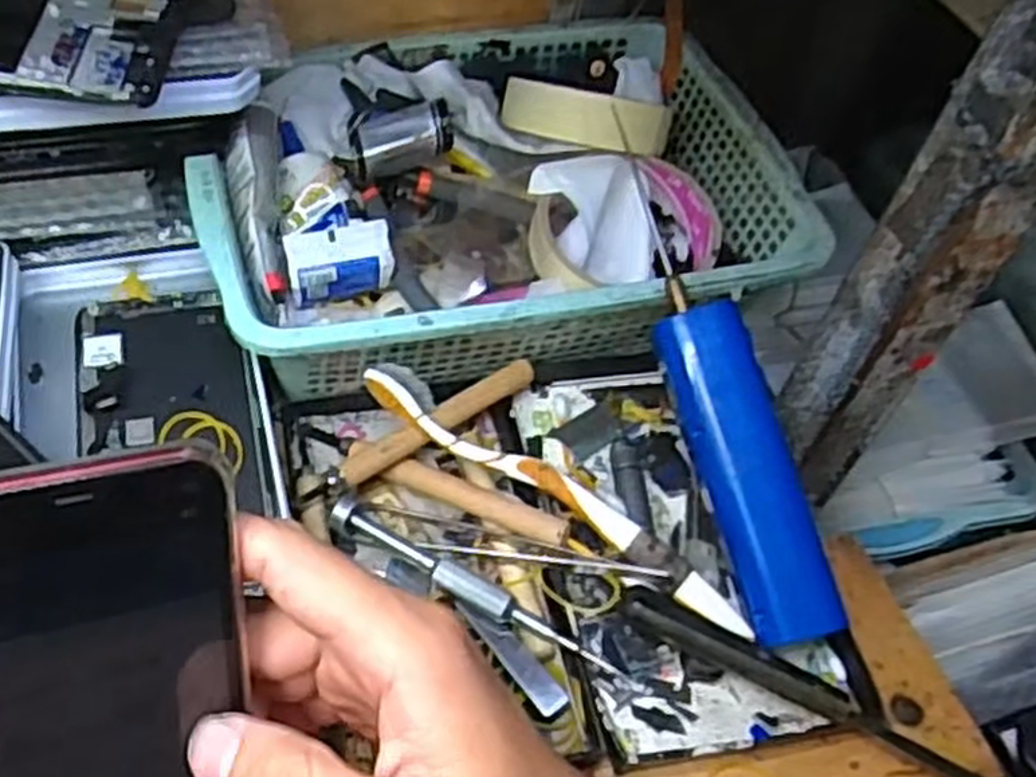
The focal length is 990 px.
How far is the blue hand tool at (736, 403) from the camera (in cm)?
39.4
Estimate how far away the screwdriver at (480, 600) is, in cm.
38.5
